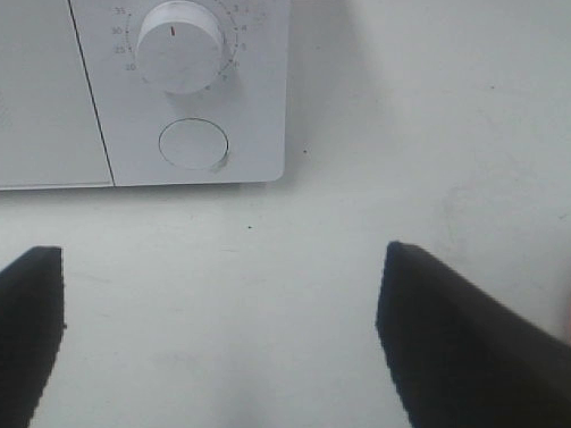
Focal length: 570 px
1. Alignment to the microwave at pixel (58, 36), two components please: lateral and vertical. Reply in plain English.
Slide 69 millimetres left and 25 millimetres up.
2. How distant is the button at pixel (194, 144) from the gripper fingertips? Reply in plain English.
Distance is 172 millimetres.
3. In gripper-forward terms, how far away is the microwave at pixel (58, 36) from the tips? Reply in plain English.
Something like 151 millimetres.
